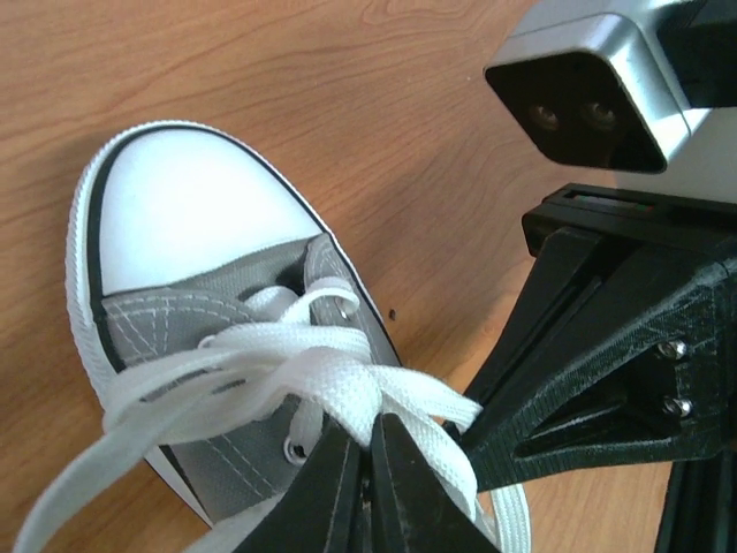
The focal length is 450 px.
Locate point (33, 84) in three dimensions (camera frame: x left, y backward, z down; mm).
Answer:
(119, -160, -70)

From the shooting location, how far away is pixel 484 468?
0.380ft

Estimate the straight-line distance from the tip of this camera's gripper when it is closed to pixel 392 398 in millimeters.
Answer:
11

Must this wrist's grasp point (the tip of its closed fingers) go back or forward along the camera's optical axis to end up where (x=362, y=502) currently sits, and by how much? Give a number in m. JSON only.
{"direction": "back", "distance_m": 0.020}

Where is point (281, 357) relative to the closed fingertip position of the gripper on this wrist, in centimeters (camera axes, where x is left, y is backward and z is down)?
(2.1, -1.5, -1.5)

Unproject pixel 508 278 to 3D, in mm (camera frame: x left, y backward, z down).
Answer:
(-79, -248, 0)

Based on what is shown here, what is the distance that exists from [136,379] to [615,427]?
12.8 centimetres

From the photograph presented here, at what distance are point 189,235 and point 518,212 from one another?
211 mm

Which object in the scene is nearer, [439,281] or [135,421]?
[135,421]

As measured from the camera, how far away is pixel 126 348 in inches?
4.31

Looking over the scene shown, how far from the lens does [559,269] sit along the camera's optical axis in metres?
0.136

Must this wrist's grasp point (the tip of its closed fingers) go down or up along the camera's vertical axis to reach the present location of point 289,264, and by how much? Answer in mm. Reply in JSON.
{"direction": "up", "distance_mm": 39}

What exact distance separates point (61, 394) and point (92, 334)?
0.034 metres

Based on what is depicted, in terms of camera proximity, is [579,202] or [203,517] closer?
[203,517]

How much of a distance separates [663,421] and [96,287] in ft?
0.517

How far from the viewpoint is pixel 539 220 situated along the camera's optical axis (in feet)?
0.528

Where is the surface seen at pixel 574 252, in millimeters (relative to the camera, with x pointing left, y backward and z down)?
(-64, -136, -8)

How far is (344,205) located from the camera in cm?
21.0

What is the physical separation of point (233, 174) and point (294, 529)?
0.353 feet

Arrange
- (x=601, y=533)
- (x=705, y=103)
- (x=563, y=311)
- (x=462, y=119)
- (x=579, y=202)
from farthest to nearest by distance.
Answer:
(x=462, y=119), (x=601, y=533), (x=579, y=202), (x=563, y=311), (x=705, y=103)

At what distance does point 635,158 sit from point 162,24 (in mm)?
197

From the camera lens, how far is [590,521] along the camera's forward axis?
21.2cm

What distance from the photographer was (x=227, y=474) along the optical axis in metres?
0.110

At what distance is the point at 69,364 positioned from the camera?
0.441 feet

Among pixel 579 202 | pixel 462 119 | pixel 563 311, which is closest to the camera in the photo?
pixel 563 311

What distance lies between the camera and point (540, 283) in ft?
0.450

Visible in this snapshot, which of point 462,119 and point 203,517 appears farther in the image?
point 462,119
